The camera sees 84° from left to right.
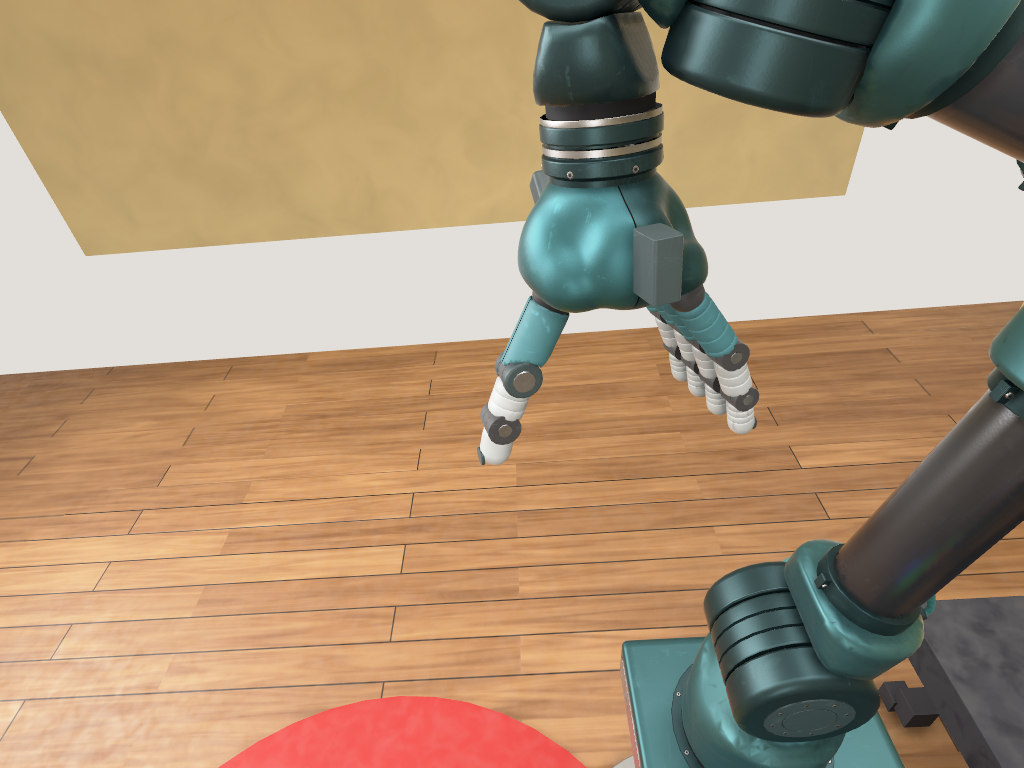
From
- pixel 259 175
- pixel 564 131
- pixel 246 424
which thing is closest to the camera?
pixel 564 131

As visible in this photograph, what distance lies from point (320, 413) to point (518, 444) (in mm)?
883

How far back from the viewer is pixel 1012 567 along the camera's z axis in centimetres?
165.4

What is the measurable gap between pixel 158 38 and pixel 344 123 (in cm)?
105.2

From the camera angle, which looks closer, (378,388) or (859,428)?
(859,428)

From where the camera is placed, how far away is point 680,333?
0.36m

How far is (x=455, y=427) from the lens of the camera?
2.31m

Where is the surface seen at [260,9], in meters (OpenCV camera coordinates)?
(-1.367, -2.036, 3.113)

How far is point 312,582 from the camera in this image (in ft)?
5.90

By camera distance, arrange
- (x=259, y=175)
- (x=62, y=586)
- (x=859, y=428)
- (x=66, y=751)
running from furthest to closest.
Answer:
(x=259, y=175) → (x=859, y=428) → (x=62, y=586) → (x=66, y=751)

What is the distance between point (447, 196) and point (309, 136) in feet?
2.97

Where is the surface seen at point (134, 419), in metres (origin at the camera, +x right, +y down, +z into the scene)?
(-1.657, 0.156, 2.514)

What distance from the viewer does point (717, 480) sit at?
1.99 metres

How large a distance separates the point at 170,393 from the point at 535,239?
112.05 inches

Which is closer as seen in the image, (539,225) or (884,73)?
(884,73)

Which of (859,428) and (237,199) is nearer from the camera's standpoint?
(859,428)

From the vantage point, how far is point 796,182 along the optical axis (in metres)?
3.74

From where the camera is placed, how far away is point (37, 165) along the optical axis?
3609mm

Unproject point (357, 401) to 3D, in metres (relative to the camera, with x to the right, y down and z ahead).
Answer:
(-0.672, 0.076, 2.490)

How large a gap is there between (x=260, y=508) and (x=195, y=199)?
2.65 m

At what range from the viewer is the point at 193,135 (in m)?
3.51

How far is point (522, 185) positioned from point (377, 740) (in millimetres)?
3196

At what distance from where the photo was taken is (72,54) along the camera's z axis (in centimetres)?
323.4
